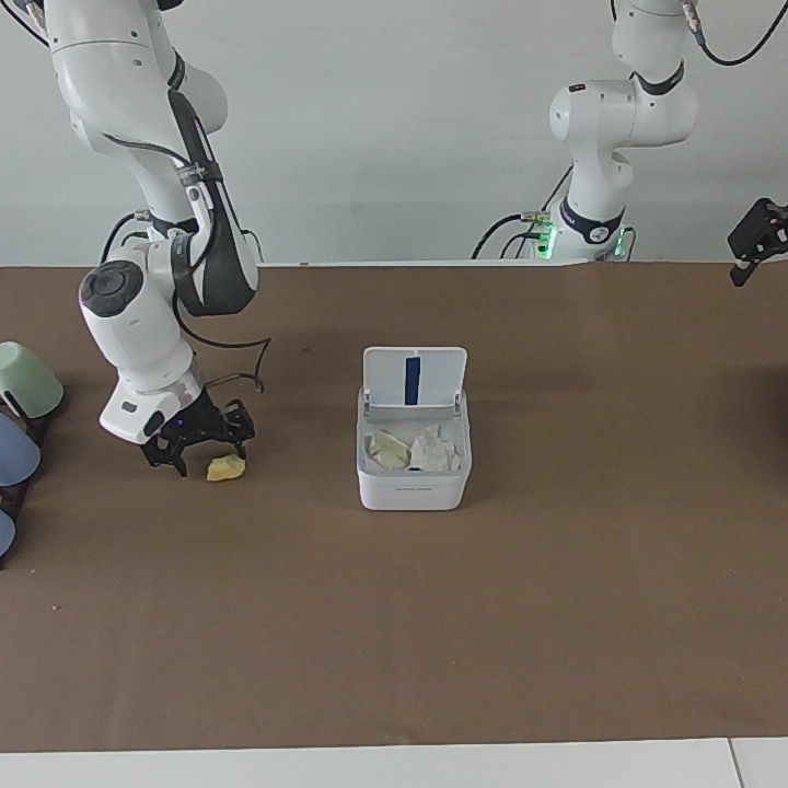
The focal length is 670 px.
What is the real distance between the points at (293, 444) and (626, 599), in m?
0.514
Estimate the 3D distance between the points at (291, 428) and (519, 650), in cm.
45.7
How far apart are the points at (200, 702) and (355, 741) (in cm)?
19.1
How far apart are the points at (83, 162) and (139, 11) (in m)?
1.160
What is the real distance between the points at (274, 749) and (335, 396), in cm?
50.3
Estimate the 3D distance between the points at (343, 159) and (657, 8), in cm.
95.8
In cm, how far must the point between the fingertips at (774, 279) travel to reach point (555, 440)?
39.4
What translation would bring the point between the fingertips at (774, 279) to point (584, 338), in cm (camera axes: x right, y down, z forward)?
-8.6, 2.9, 42.0
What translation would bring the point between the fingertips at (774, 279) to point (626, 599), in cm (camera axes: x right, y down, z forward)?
-10.6, 39.5, 15.8
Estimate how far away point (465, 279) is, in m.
1.235
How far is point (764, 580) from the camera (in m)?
0.904
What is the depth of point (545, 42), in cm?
155.7
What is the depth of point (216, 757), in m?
0.772
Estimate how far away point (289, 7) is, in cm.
147.0
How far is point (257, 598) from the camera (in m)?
0.879
